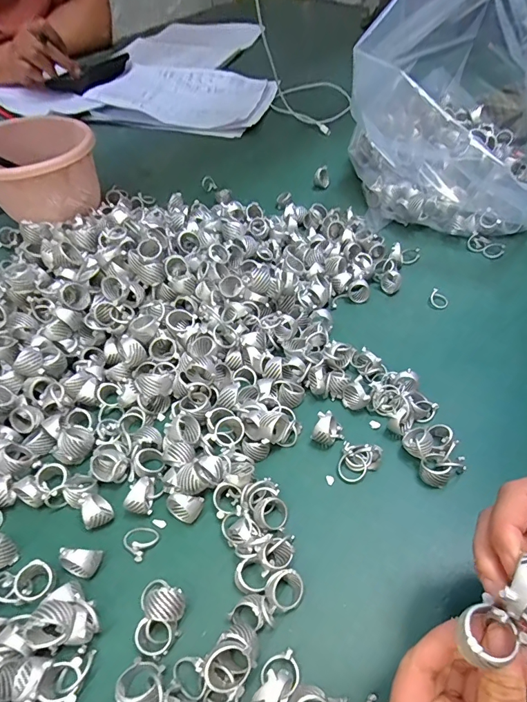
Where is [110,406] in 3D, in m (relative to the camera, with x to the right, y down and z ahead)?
(-0.129, 0.056, 0.372)

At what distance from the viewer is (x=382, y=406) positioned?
328 mm

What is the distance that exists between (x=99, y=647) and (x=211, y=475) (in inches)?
4.94

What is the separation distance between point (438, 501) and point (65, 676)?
0.266 m

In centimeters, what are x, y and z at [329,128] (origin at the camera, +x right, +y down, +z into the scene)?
(12.4, -36.5, 76.3)

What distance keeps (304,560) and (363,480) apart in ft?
0.247

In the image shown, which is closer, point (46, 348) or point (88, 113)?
point (46, 348)

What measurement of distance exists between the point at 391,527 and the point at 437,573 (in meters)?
0.043

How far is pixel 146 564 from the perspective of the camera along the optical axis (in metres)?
0.272

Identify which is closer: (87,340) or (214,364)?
(214,364)

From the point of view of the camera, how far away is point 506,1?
0.498 meters

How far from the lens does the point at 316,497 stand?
0.285 meters

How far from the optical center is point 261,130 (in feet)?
2.613

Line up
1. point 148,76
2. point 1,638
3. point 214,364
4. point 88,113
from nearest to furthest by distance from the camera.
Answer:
point 1,638 → point 214,364 → point 88,113 → point 148,76

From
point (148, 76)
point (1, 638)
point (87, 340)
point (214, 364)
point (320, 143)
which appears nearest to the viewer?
point (1, 638)

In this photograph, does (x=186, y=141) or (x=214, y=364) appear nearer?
(x=214, y=364)

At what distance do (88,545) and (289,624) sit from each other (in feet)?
0.505

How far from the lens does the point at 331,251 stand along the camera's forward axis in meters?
0.476

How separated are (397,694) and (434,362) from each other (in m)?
0.306

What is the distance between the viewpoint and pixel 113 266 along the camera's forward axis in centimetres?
42.2

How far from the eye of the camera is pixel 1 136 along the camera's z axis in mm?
589

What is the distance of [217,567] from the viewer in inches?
10.41

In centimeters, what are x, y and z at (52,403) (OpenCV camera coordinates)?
(-17.3, 5.1, 36.5)
